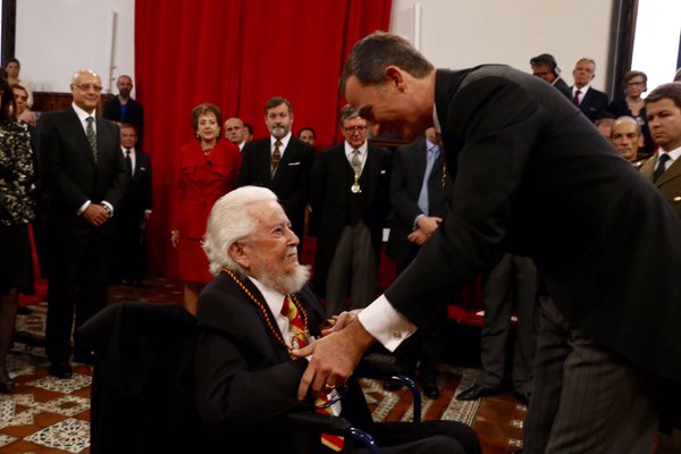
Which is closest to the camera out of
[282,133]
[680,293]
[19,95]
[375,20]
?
[680,293]

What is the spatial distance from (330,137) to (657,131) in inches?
157

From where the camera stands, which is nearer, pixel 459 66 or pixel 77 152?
pixel 77 152

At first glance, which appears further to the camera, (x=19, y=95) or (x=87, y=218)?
(x=19, y=95)

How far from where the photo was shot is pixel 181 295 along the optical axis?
231 inches

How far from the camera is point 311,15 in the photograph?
6.35m

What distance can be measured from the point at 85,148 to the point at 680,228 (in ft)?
10.4

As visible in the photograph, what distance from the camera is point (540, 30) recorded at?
5.73 metres

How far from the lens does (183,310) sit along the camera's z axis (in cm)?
155

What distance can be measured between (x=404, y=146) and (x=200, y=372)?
258 centimetres

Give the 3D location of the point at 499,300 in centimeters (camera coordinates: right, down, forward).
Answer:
(89, 41, 358)

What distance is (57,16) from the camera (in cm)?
768

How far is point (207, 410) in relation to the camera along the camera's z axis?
1462 mm

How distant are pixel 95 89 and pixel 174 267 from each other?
334cm

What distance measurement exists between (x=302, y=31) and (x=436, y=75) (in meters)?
5.38

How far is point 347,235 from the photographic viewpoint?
3.97 meters

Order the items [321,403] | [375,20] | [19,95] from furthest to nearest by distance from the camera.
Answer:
[375,20] → [19,95] → [321,403]

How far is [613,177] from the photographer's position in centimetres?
125

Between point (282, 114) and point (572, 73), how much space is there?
275cm

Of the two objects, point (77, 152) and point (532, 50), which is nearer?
point (77, 152)

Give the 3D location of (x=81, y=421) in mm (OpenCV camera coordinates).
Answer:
(-1171, 879, 2904)

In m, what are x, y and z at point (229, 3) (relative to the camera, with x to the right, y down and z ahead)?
(-1.14, -2.30, 6.62)

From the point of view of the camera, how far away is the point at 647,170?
2.77 metres
